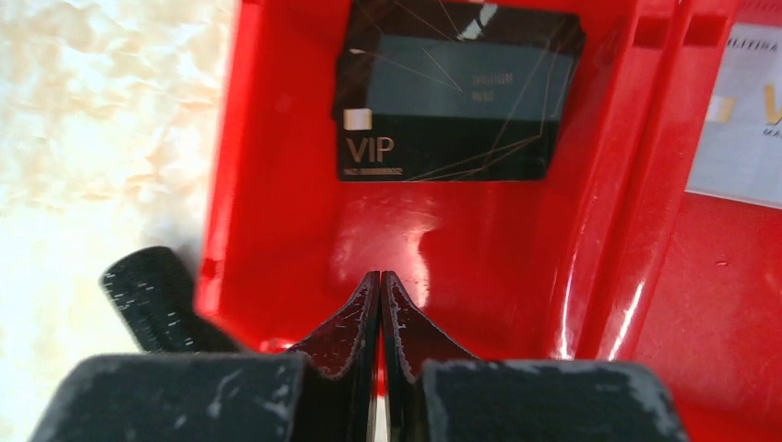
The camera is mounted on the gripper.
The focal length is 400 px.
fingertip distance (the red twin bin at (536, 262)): 0.066 metres
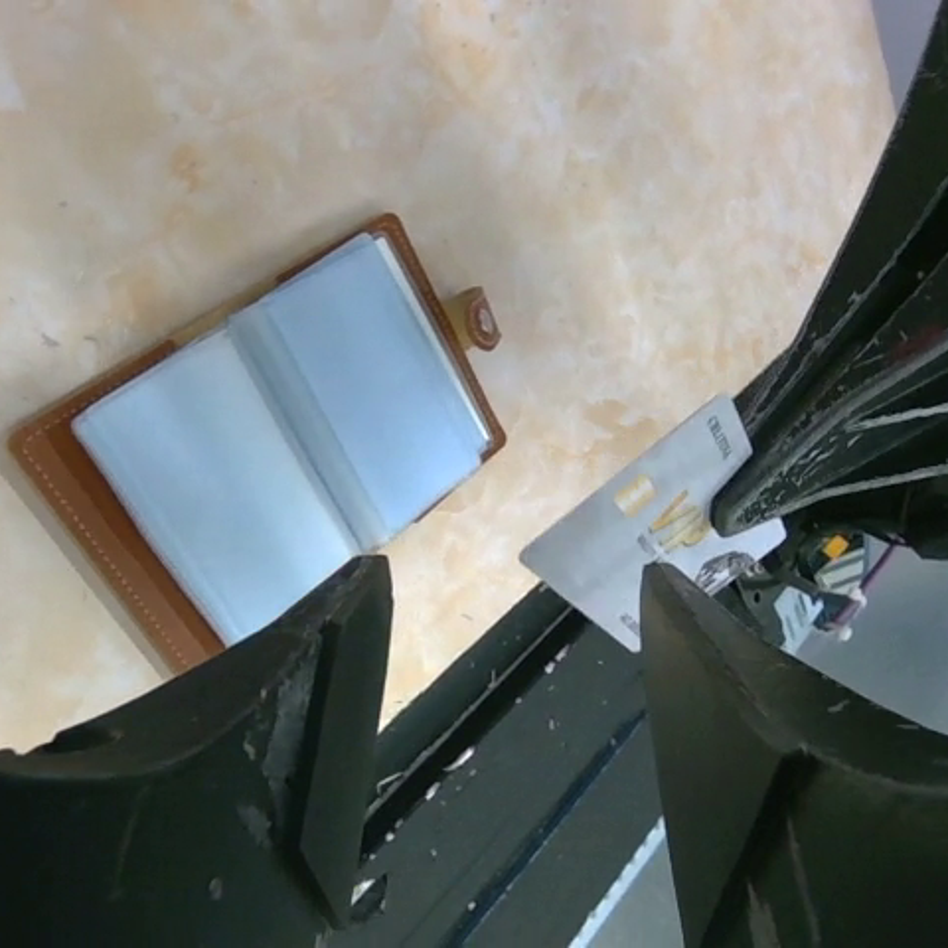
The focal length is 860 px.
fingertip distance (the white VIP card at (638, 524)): 0.051 metres
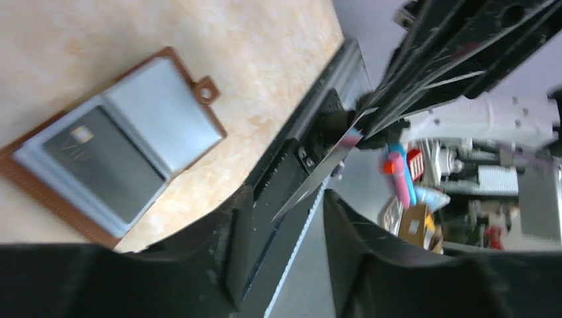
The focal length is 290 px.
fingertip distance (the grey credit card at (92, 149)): 0.164 metres
